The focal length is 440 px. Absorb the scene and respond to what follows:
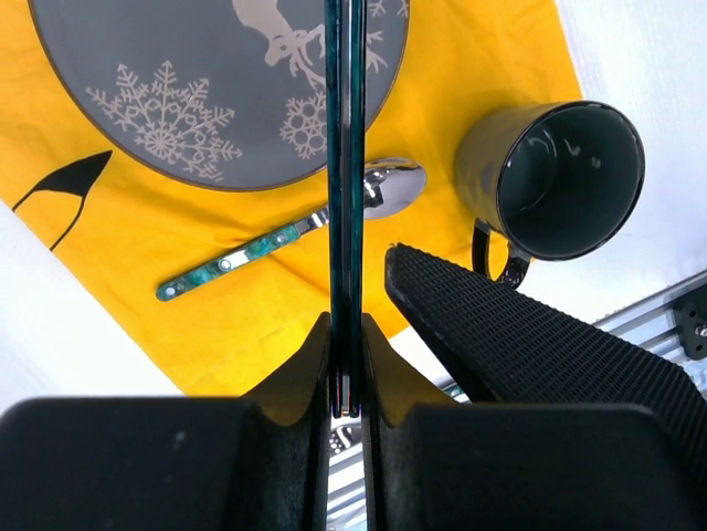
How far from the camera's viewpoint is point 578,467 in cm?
3.1

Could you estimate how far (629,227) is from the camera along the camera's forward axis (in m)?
0.356

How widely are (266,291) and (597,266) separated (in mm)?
275

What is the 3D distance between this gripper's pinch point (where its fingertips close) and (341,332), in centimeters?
3.1

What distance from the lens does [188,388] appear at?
0.343 meters

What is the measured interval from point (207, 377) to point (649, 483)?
0.350m

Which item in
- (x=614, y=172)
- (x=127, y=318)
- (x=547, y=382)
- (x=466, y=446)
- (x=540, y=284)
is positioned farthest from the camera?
(x=540, y=284)

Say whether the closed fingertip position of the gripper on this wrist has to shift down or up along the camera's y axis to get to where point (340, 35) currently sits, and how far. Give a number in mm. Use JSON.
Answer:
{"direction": "up", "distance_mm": 67}

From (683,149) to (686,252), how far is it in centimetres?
9.2

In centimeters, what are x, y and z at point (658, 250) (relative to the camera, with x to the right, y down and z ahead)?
(26.1, -1.5, 36.8)

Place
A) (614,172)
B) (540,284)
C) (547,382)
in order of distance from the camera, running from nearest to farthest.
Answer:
(547,382), (614,172), (540,284)

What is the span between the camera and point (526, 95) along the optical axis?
11.92 inches

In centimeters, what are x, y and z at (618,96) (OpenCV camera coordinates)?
(19.4, -12.6, 31.5)

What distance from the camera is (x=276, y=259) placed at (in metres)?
0.321

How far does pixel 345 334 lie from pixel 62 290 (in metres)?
0.285

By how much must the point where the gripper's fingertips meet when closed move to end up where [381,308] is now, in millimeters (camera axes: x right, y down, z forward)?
(25, 14, 197)

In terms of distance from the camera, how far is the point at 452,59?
0.289 metres

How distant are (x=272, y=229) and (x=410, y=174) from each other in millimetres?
106

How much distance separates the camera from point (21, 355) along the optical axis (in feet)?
1.071

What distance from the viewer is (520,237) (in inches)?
11.18

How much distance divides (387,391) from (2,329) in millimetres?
357

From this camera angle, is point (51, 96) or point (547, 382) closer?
point (547, 382)

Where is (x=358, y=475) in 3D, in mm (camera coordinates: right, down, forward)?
(4, 197, 411)

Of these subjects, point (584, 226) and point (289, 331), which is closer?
point (584, 226)

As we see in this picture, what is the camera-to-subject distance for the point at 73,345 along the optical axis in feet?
1.077

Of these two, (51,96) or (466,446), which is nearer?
(466,446)

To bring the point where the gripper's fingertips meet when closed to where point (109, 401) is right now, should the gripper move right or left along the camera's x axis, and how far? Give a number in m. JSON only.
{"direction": "left", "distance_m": 0.016}
